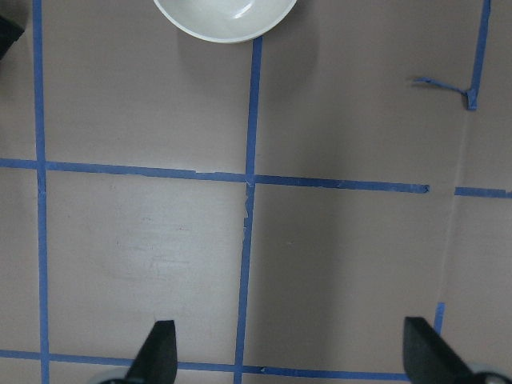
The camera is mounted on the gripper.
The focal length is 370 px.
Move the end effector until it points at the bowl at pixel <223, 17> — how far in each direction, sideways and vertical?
Left: 5cm and up: 22cm
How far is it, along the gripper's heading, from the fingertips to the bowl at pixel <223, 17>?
26cm
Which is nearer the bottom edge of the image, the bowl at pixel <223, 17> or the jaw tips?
The jaw tips
